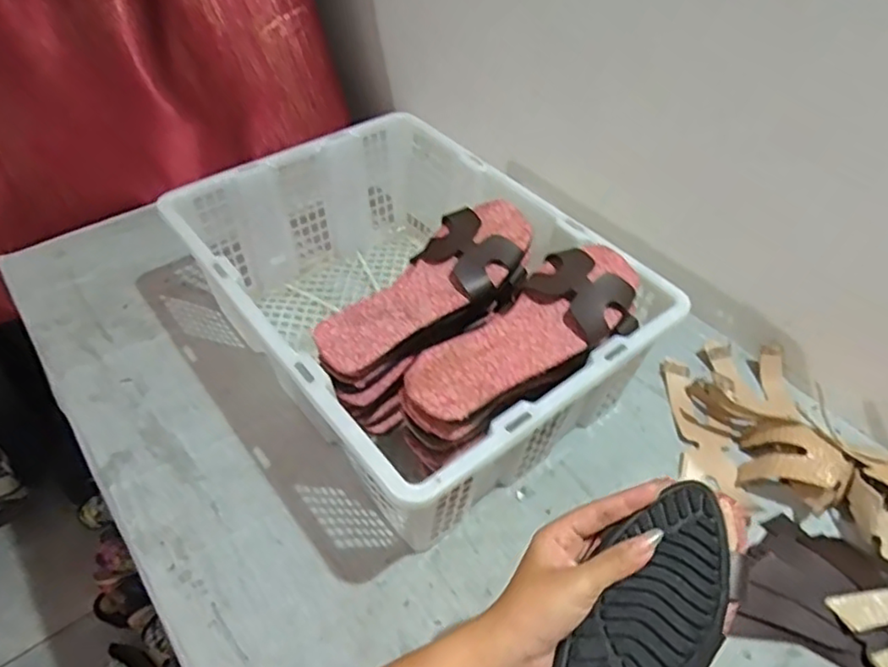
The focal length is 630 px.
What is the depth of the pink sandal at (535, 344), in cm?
54.2
